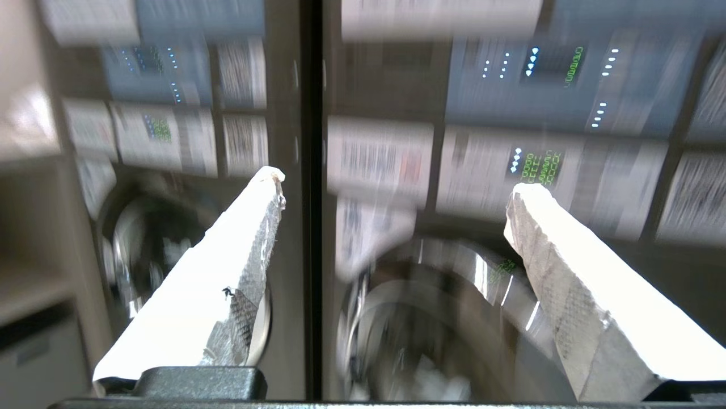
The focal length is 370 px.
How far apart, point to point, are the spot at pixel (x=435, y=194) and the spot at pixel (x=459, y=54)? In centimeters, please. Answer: roughly 20.5 cm
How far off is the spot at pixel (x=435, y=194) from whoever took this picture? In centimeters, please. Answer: About 58.0 cm from the camera.
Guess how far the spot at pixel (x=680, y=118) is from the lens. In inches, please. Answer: 17.4 in from the camera.
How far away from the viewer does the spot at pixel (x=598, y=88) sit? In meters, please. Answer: Roughly 0.464 m from the viewpoint.
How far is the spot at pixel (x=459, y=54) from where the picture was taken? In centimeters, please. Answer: Roughly 51.3 cm.
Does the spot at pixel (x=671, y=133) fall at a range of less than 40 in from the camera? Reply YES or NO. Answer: YES.
